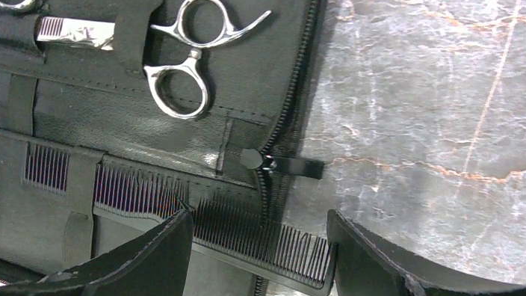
the black fabric pouch at 71,153 forward separation from the jaw tips along the tool axis - 0.04 m
end effector tip to the scissors at 75,32 distance - 0.13 m
left/right shift for the black fabric pouch at 71,153 - left by 0.10 m
